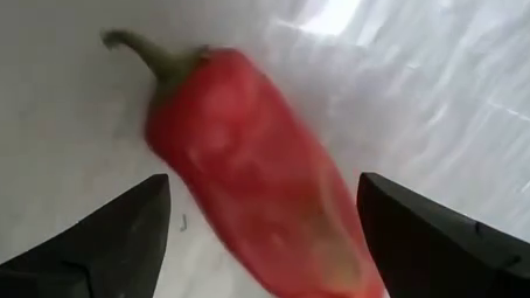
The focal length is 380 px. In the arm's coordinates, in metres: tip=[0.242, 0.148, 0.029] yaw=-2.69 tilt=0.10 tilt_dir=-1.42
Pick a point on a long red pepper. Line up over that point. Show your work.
Long red pepper: at (252, 187)
Where the gripper would land: (259, 185)
Offset right in the image ≈ -0.002 m
Offset up in the image ≈ 0.000 m
Image right, in the arm's axes = (cos(yaw), sin(yaw)) = (cos(-2.69), sin(-2.69)) = (-0.900, -0.436)
Image up, in the arm's axes = (-sin(yaw), cos(yaw)) = (0.436, -0.900)
Move = offset right × image right + offset up × image up = -0.002 × (-0.900, -0.436) + 0.000 × (0.436, -0.900) = (0.002, 0.001) m
Target = tip + move = (0.242, 0.148) + (0.002, 0.001) = (0.244, 0.149) m
Distance to move = √(0.002² + 0.001²) = 0.002 m
Lined up already (within 0.02 m)? 0.002 < 0.02, so yes
